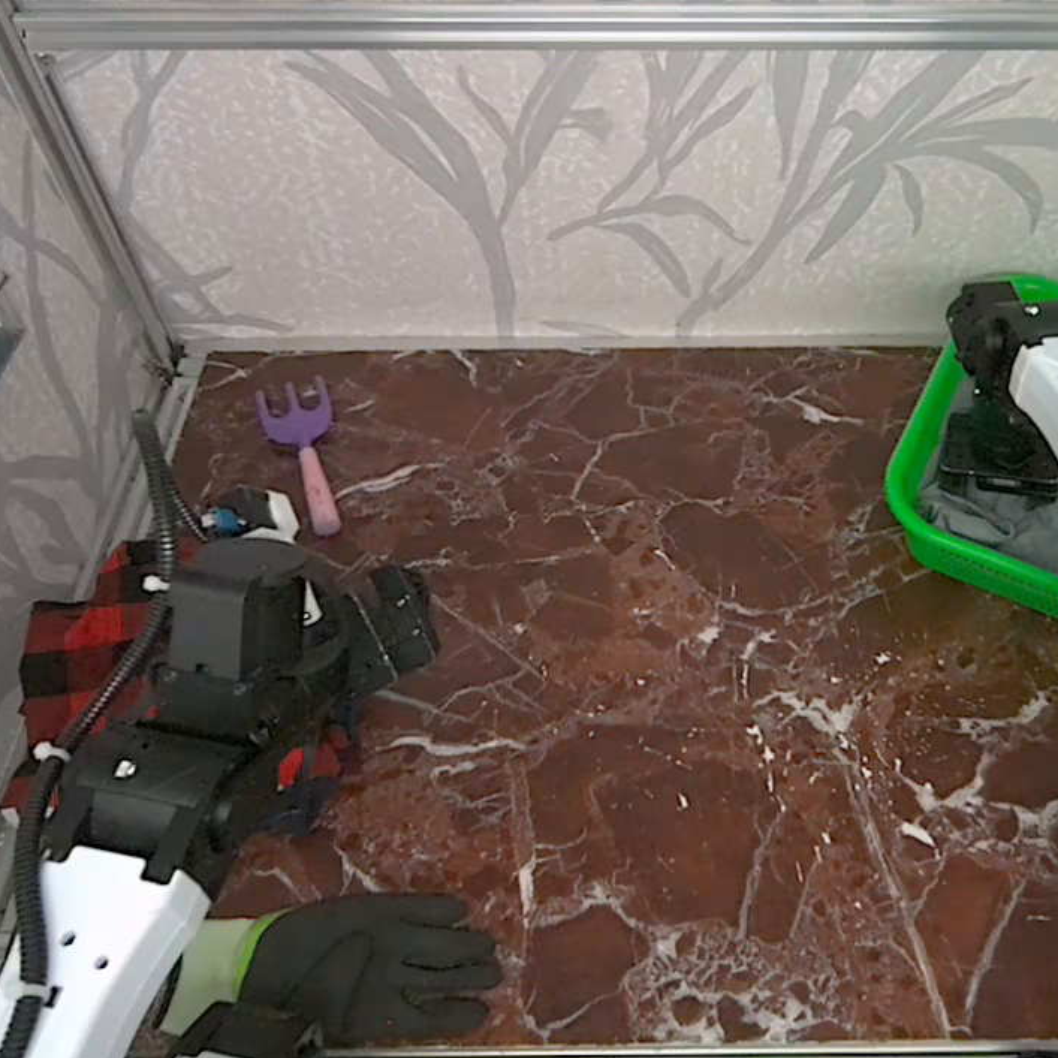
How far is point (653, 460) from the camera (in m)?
1.154
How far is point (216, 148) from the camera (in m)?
1.090
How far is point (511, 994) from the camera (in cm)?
82.2
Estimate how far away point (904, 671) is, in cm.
99.5
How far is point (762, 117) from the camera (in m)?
1.077
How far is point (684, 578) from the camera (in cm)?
105.8
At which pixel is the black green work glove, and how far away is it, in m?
(259, 985), 0.814 m
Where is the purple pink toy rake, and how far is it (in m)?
(301, 422), 1.170 m
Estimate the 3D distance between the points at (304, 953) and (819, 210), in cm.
84.1
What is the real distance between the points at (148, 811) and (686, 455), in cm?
72.6
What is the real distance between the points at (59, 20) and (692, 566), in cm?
74.8
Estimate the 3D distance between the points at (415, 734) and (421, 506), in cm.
24.8
